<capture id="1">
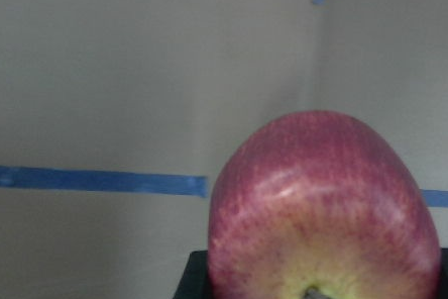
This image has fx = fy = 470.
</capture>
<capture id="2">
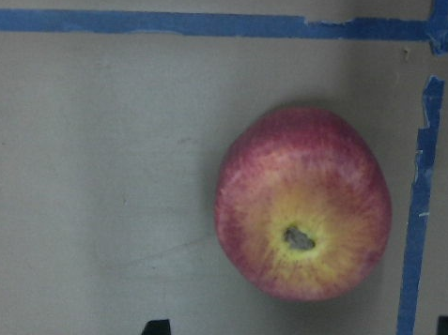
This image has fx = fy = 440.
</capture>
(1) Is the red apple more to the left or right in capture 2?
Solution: Right
